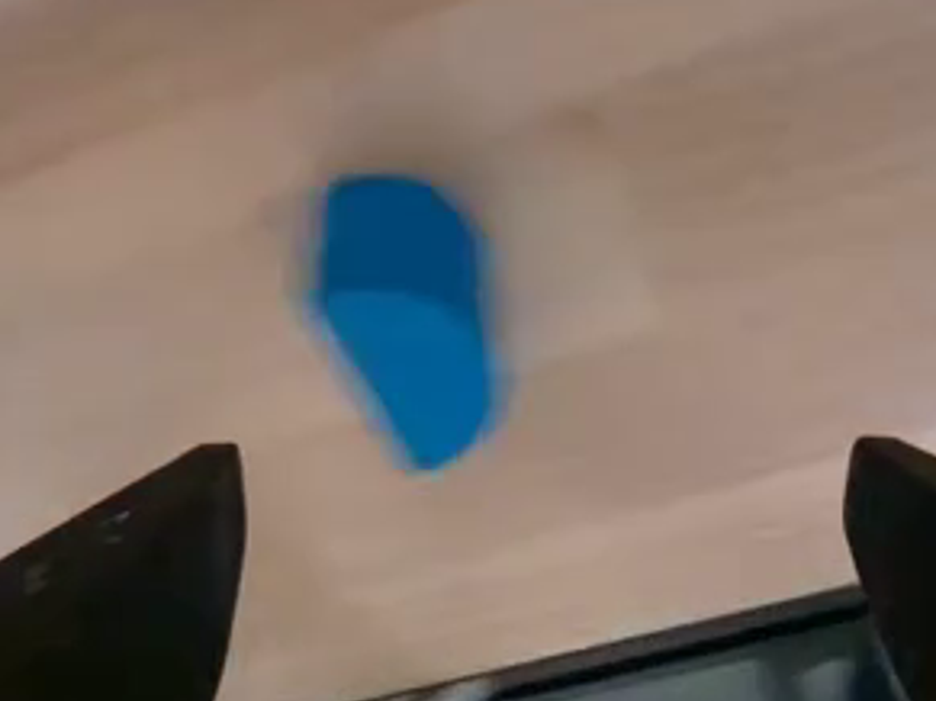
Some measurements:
Q1. Longest side of the small blue block — how long? A rough figure will do.
A1. Approximately 5 cm.

Q2. Would a ruler show the small blue block as wider than 1.3 cm? Answer yes or no.
A2. Yes.

Q3. Estimate how far from the lens the small blue block is. A rough figure will do.
A3. Approximately 15 cm.

